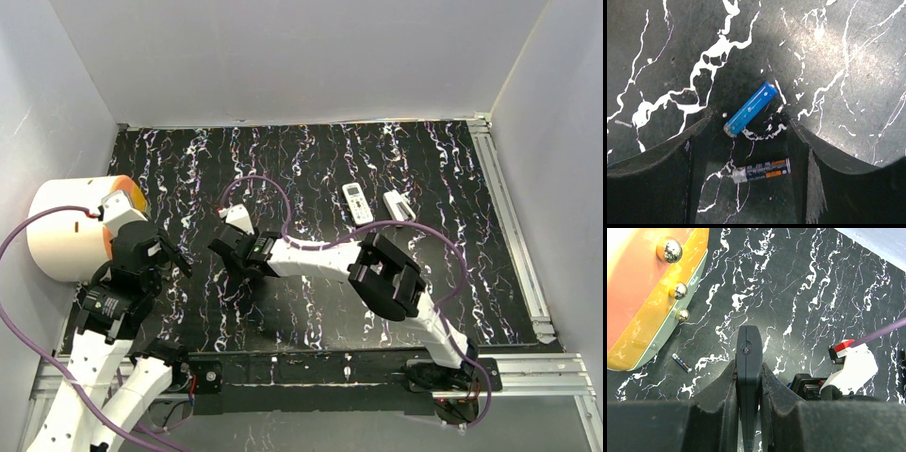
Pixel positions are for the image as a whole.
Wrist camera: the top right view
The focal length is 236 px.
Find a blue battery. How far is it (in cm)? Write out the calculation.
Location: (751, 108)
Opposite edges: (727, 134), (772, 86)
Apparent span = √((772 - 727)² + (134 - 86)²) = 66 px
Physical span ≈ 4.3 cm
Depth = focal length × physical span / apparent span = 236 × 4.3 / 66 = 15.4 cm
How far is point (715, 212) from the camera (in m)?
0.176
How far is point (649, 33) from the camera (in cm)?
15.2
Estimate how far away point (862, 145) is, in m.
0.160
